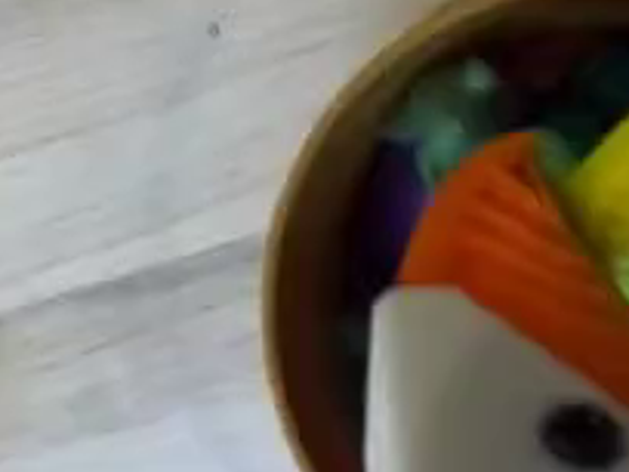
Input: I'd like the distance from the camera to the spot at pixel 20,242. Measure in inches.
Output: 14.6 inches
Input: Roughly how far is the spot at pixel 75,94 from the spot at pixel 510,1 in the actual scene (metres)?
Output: 0.182 metres
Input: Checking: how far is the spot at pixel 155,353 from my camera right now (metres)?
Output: 0.359 metres
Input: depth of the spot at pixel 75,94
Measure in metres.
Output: 0.363 metres
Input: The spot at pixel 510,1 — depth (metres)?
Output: 0.224 metres
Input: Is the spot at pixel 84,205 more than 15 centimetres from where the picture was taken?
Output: yes
